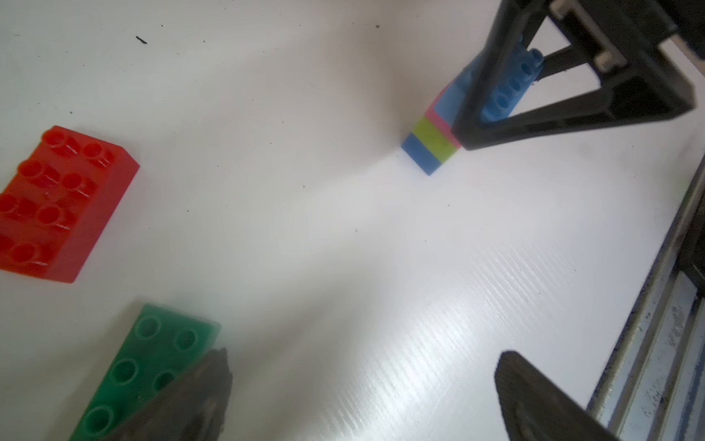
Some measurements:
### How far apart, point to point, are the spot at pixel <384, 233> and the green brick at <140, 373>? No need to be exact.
0.14 m

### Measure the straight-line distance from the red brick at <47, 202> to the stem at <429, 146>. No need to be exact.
0.20 m

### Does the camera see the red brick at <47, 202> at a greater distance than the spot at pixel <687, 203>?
no

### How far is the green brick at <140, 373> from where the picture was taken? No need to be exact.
0.12 m

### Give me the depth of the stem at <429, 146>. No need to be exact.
0.18 m

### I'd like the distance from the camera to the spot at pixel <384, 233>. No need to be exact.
0.19 m

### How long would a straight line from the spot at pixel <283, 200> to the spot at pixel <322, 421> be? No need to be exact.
0.12 m

